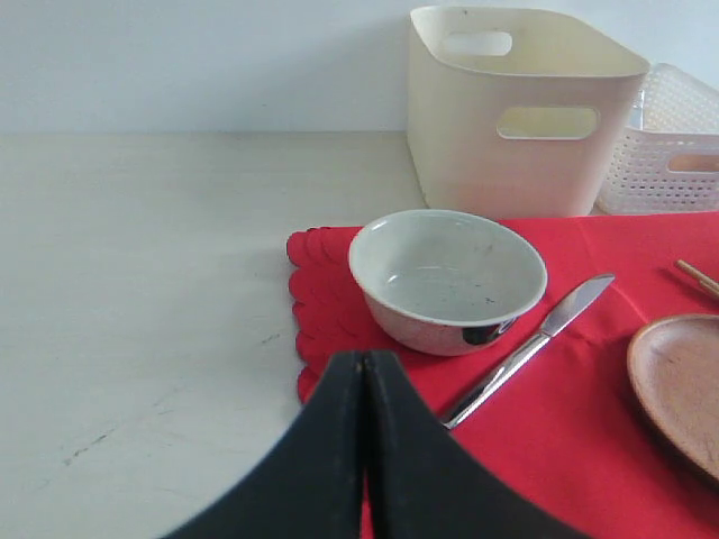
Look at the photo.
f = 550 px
Operator: I'm wondering how far the spot at (649,317) is from the spot at (347,136).
A. 19.3 cm
B. 27.0 cm
C. 37.8 cm
D. 52.9 cm
Robot: C
Operator: Please determine whether the spot at (401,347) is closer to the camera than the spot at (347,136).
A. No
B. Yes
Robot: B
Operator: Under 71 cm from the camera, the spot at (212,229)?
A. Yes
B. No
Robot: A
Operator: How far is the spot at (649,317) from where the picture was taken?
A. 122.9 cm
B. 69.0 cm
C. 38.7 cm
Robot: C
